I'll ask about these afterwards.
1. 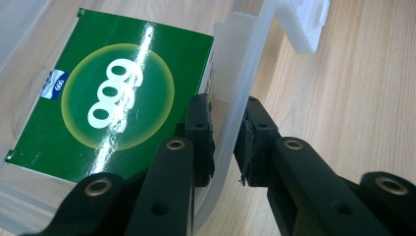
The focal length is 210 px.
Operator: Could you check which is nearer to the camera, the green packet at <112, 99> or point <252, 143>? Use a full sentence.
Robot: In the depth comparison of the green packet at <112, 99> and point <252, 143>, the closer one is point <252, 143>.
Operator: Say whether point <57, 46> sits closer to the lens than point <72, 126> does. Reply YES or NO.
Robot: NO
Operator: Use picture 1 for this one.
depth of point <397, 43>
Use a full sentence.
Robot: Along the camera's viewing axis, point <397, 43> is 19.3 centimetres out.
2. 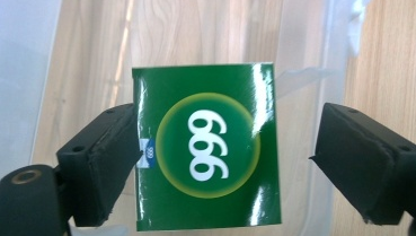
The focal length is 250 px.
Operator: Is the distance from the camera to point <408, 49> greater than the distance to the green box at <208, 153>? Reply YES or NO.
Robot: YES
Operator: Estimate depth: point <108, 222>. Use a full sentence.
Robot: The camera depth at point <108, 222> is 20.2 centimetres.
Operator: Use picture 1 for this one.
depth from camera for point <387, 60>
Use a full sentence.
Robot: The depth of point <387, 60> is 18.9 centimetres.
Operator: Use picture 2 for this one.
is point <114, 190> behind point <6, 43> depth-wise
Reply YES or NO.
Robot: NO
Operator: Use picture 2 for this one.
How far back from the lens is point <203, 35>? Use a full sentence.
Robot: The image puts point <203, 35> at a depth of 21.7 centimetres.
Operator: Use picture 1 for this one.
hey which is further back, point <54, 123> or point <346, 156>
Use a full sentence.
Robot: Between point <54, 123> and point <346, 156>, the greater distance from the camera belongs to point <346, 156>.
